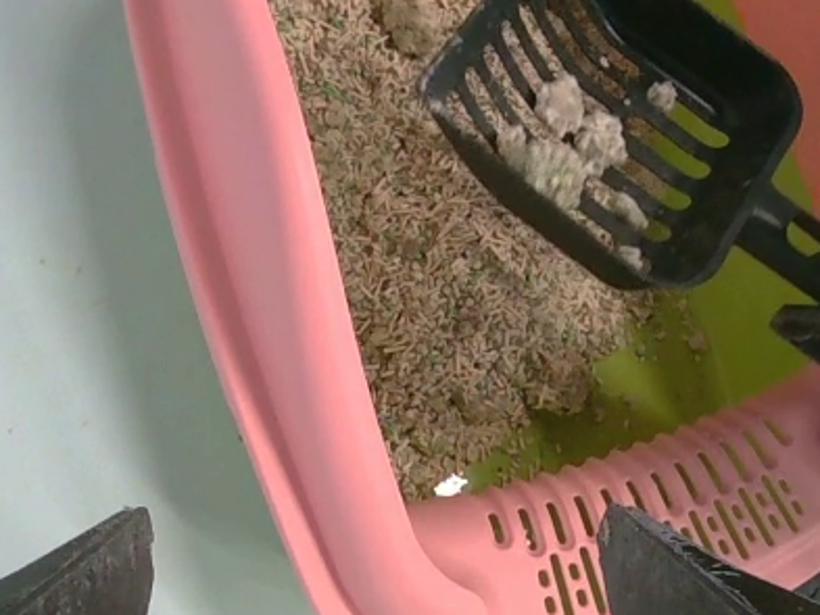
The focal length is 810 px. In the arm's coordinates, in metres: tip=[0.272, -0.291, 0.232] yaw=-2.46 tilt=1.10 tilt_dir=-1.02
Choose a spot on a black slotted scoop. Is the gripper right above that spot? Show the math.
Black slotted scoop: at (579, 11)
Spot straight below the gripper: (285, 552)
Gap right in the image ~ 0.092 m
Gap up in the image ~ 0.185 m
Image right, in the arm's axes = (cos(yaw), sin(yaw)) = (cos(-2.46), sin(-2.46)) = (-0.777, -0.630)
Image up, in the arm's axes = (-sin(yaw), cos(yaw)) = (0.630, -0.777)
Move = gap right * image right + gap up * image up = 0.092 * (-0.777, -0.630) + 0.185 * (0.630, -0.777) = (0.045, -0.202) m
Target = tip + move = (0.272, -0.291) + (0.045, -0.202) = (0.317, -0.493) m
Distance to move = sqrt(0.045**2 + (-0.202)**2) = 0.207 m
Lined up (within 0.02 m)? 0.207 >= 0.02, so no
